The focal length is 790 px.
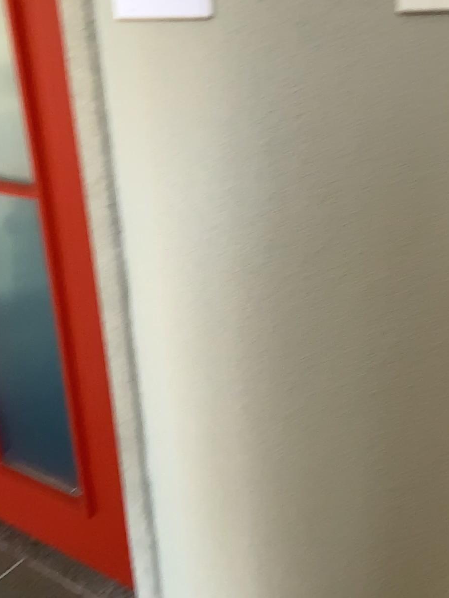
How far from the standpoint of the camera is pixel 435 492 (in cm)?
137

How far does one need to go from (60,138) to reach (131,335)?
0.45 metres

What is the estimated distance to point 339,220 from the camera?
1.28 metres

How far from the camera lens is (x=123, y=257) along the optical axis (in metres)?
1.59

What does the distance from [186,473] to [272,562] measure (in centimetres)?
25

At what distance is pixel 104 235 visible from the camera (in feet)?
5.19

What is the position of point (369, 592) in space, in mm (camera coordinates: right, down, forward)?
(273, 553, 1546)

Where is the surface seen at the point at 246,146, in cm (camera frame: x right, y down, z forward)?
(4, -26, 133)

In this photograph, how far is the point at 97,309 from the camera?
1.67m

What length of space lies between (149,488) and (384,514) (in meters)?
0.60

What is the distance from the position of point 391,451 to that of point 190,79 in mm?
729

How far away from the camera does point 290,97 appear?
49.0 inches

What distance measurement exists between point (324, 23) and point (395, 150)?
0.22m

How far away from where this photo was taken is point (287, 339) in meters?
1.43

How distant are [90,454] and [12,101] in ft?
5.81

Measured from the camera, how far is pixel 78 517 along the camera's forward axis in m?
2.17

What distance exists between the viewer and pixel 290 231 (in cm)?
134

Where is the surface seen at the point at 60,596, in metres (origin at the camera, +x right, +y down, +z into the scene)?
(-0.44, 0.80, 2.20)
